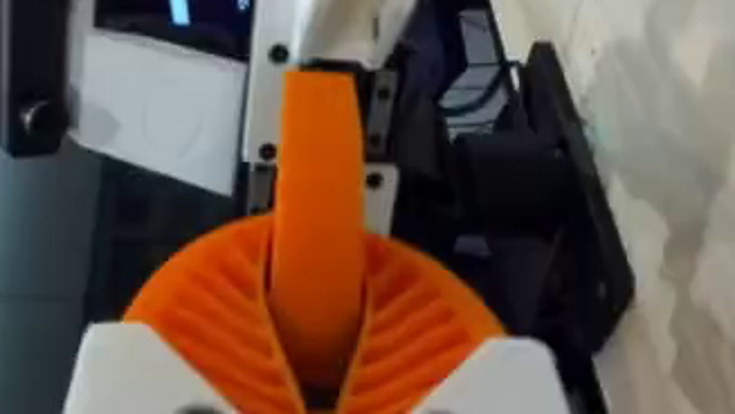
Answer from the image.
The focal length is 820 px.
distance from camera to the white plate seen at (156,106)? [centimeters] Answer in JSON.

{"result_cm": 36.1}

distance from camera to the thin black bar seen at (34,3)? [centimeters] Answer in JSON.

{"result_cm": 35.2}

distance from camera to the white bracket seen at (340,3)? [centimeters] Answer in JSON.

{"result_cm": 27.5}

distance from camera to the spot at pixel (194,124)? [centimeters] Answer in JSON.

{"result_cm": 35.6}

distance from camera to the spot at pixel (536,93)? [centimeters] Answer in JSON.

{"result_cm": 54.2}

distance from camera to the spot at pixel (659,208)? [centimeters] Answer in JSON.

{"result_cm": 40.1}

